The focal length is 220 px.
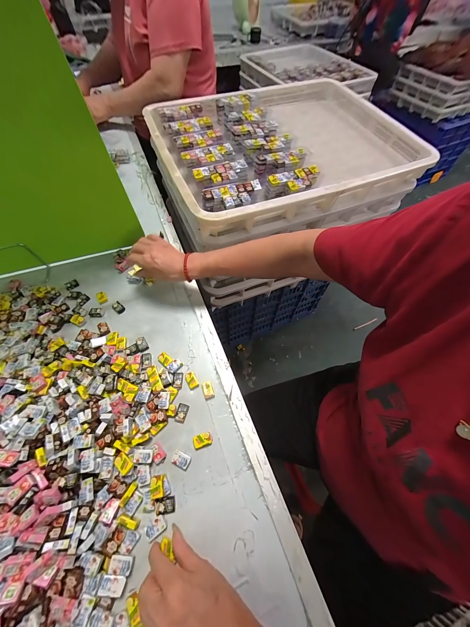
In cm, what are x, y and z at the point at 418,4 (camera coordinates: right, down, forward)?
(108.3, -182.1, 129.4)

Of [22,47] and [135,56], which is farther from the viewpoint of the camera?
[135,56]

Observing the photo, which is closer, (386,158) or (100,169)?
(100,169)

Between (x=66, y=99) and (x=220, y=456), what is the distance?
0.559 meters

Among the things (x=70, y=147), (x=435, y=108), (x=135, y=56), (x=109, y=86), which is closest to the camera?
(x=70, y=147)

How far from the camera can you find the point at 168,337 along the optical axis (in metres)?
0.433

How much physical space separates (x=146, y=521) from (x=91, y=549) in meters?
0.066

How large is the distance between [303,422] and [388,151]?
0.754 m

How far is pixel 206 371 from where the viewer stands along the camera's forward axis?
15.73 inches

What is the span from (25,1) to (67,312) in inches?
16.47

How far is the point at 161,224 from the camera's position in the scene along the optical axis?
595 mm

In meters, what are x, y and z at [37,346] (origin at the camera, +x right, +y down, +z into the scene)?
(-0.367, 0.061, 0.407)

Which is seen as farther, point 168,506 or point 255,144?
point 255,144

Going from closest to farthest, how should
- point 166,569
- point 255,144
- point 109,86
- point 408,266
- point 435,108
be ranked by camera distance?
point 408,266, point 166,569, point 255,144, point 109,86, point 435,108

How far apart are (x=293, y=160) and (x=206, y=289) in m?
0.371

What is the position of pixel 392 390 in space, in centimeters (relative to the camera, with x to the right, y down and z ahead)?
(16.2, 8.0, 22.6)

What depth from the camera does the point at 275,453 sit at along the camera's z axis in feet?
1.558

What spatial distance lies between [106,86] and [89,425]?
4.698 feet

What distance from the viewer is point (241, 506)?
0.312 meters

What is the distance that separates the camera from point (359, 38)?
5.380 ft

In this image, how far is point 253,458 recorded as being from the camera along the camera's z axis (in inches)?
13.18

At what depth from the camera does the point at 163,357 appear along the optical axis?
0.403 m

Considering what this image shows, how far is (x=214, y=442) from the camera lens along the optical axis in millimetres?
347
